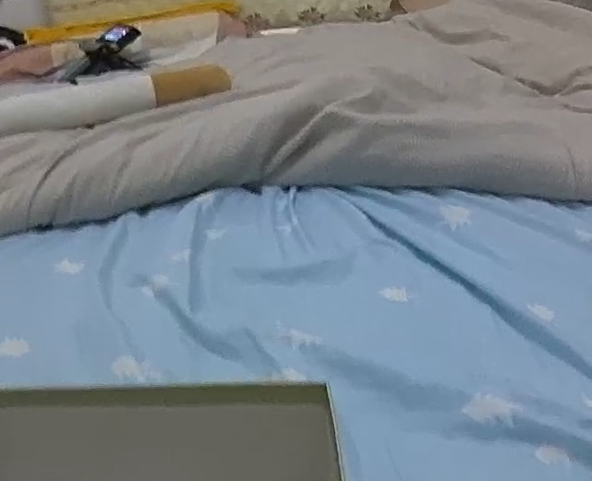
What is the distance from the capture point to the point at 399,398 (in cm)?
41.1

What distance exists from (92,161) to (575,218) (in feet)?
1.933

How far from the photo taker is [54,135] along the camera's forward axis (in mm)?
819

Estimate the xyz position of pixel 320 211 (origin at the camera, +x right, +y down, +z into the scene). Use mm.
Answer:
(28, -33, 655)

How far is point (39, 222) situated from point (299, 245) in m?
0.331

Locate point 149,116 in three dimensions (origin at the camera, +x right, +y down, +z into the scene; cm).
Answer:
(-19.0, -17.1, 73.7)

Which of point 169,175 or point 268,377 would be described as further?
point 169,175

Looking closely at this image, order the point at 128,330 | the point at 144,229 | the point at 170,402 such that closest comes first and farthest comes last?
the point at 170,402 < the point at 128,330 < the point at 144,229

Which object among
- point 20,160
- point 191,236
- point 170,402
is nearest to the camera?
point 170,402

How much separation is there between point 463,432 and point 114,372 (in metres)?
0.285

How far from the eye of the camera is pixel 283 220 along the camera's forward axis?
64.3 centimetres

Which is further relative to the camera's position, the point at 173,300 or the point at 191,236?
the point at 191,236

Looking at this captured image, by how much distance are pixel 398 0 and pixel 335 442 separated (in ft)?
5.156

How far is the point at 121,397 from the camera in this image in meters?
0.297

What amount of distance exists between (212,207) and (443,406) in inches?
14.60

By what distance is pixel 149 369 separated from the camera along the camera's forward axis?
0.454m

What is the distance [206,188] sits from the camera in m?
0.690

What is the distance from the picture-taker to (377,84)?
0.724m

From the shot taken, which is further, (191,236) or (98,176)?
(98,176)

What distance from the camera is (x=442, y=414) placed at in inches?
15.57

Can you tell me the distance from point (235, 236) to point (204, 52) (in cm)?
72.8

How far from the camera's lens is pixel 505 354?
453 millimetres

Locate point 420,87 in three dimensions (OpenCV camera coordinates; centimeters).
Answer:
(18.3, -22.8, 79.9)
